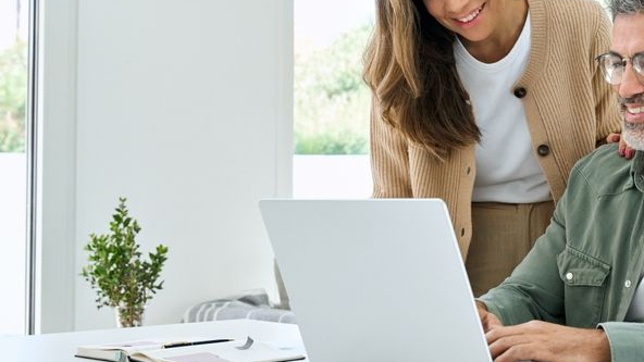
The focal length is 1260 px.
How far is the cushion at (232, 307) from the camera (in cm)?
390.4
